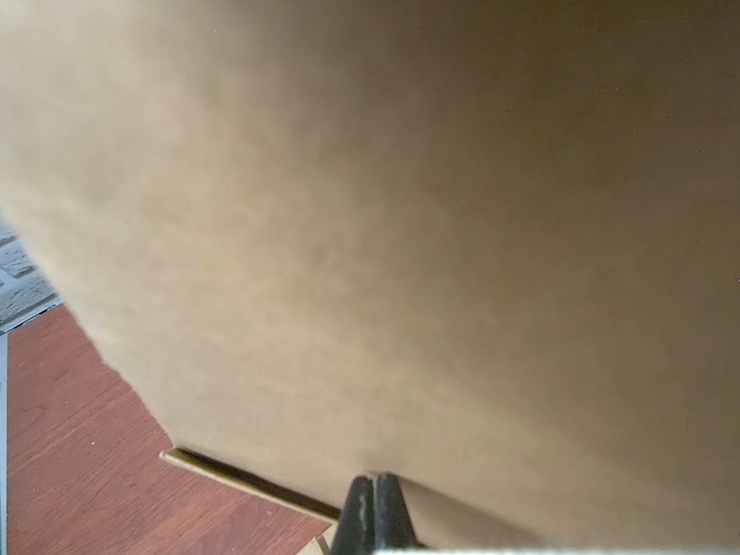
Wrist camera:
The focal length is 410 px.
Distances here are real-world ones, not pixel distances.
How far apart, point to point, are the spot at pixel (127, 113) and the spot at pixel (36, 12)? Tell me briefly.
Approximately 1.2 cm.
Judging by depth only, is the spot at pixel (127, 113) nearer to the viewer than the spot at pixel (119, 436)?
yes
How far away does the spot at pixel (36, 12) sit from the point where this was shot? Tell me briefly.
4.1 cm from the camera.
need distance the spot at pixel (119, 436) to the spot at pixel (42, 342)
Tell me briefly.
Best guess: 17.9 cm.
